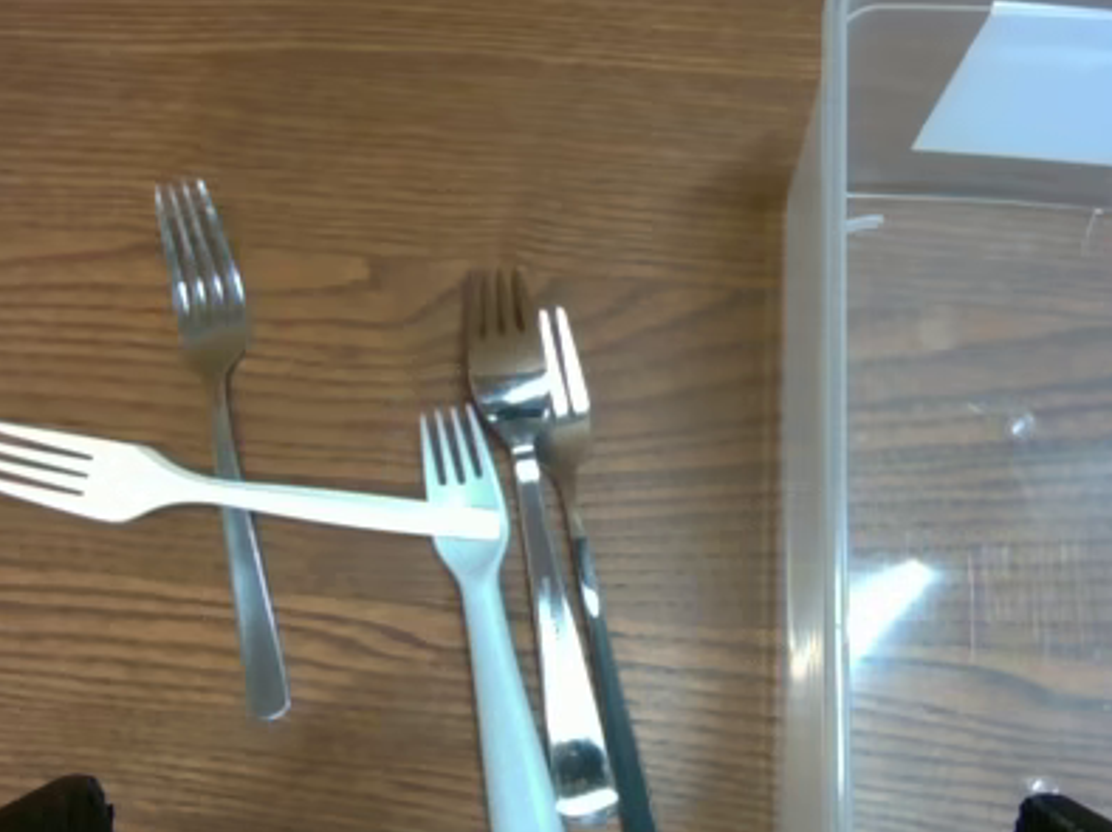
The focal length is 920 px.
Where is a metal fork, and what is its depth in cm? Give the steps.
Position in the image: (509, 373)
Edge pixels: (487, 274), (602, 820)
Span in the image = sqrt((602 - 487)**2 + (820 - 274)**2) = 558 px
Actual span ~ 18.8 cm
Distance from the camera = focal length * actual span / span in the image = 920 * 18.8 / 558 = 31.0 cm
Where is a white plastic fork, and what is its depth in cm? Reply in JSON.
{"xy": [105, 480], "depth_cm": 30.5}
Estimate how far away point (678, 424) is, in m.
0.32
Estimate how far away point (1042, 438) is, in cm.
31.3
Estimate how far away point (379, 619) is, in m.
0.30
